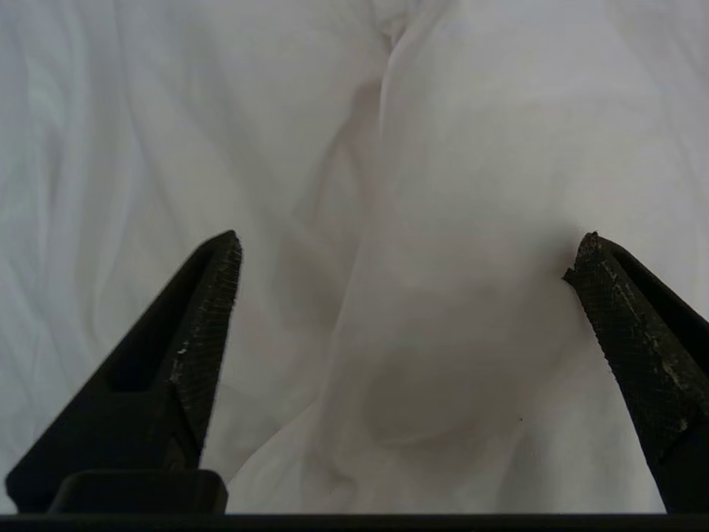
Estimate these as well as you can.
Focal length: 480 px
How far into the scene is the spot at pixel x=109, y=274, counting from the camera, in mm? 235 mm
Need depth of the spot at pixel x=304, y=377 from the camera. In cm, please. 21 cm
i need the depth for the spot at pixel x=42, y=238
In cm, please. 23 cm
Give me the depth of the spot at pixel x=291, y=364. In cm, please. 21 cm
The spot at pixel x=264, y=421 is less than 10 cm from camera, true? no
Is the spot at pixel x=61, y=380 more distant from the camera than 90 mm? yes
